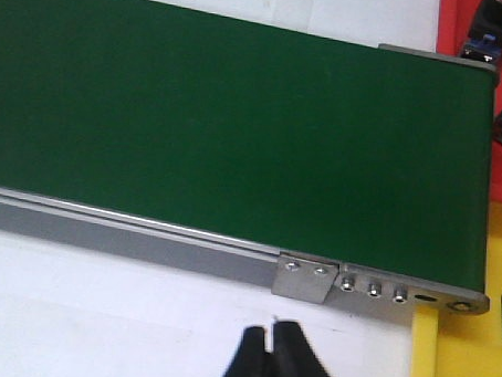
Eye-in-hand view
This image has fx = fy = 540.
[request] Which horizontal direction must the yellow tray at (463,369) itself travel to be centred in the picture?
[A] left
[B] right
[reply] [A]
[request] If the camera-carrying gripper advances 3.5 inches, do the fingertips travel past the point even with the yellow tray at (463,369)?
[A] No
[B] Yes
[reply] [A]
